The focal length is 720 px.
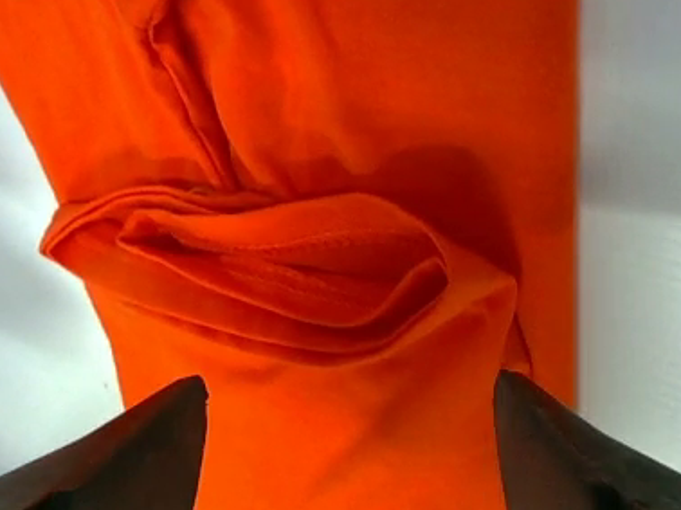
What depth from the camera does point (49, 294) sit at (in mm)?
348

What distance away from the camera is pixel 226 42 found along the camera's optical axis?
0.633 ft

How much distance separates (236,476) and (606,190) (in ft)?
0.594

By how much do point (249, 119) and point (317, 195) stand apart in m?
0.028

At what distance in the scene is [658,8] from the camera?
0.476ft

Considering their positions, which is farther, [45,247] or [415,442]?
[45,247]

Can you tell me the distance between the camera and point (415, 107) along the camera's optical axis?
173 mm

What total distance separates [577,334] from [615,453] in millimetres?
97

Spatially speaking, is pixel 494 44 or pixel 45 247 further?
pixel 45 247

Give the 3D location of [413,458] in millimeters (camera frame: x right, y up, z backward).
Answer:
(24, -67, -229)

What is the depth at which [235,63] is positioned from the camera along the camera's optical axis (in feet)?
0.640

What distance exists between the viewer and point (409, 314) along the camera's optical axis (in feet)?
0.587

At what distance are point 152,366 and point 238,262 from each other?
0.294ft

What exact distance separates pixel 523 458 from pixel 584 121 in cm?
8.3

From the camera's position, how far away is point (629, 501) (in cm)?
7.7

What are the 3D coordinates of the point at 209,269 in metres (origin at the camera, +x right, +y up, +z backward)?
(-0.039, -0.005, -0.219)

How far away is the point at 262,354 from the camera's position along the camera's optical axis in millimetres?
202

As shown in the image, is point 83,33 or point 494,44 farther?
point 83,33

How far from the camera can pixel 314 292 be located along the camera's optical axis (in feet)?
0.656

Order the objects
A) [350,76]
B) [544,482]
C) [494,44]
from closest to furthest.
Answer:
1. [544,482]
2. [494,44]
3. [350,76]

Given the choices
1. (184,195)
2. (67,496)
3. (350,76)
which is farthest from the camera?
(184,195)

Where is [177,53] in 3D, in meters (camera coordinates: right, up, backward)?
(-0.045, 0.056, -0.203)

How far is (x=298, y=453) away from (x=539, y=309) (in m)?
0.111
